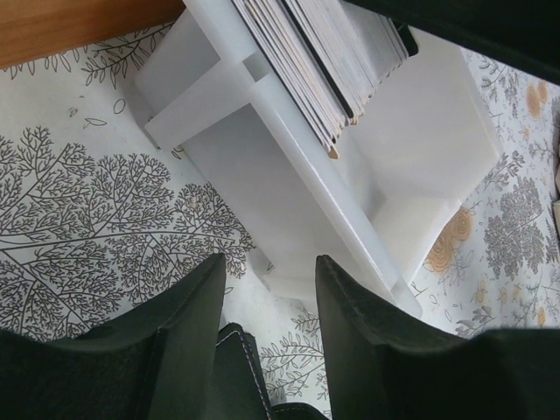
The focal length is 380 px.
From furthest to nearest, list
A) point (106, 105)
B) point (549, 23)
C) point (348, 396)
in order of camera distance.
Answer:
point (106, 105)
point (549, 23)
point (348, 396)

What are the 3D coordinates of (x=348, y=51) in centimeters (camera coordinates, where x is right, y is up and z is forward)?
(2.3, 5.3, 12.6)

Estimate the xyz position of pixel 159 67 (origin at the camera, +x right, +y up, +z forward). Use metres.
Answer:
(-0.045, 0.053, 0.139)

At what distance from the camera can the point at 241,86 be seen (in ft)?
0.352

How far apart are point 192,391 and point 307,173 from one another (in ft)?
0.221

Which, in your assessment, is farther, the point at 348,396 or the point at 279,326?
the point at 279,326

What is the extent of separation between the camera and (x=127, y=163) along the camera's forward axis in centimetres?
15.7

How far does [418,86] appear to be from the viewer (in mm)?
194

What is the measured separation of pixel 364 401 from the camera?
6.8cm

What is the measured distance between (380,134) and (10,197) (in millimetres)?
190

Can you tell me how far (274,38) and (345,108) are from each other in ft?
0.103

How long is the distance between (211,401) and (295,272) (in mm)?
65

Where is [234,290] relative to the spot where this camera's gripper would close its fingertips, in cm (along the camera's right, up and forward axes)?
(-1.9, -1.9, 3.4)

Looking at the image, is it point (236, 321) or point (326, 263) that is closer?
point (326, 263)

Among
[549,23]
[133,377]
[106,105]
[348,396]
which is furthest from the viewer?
[106,105]

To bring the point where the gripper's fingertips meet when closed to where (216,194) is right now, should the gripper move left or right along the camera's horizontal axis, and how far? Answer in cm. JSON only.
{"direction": "left", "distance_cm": 2.7}

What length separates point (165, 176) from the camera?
0.167m

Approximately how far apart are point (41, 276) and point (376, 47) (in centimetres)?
14.8

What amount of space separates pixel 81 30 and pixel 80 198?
0.203ft

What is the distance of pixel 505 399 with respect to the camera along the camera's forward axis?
0.108 feet

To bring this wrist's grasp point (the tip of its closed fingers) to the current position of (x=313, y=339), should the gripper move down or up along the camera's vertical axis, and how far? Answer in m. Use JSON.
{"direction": "down", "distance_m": 0.052}

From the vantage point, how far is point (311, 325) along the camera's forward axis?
0.690 feet

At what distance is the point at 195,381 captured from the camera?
9.3 centimetres

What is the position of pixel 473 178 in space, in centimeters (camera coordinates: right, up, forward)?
(10.8, 1.7, 21.0)

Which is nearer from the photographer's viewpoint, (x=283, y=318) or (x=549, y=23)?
(x=549, y=23)

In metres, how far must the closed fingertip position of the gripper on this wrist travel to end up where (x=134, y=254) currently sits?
0.058

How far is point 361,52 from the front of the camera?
130 millimetres
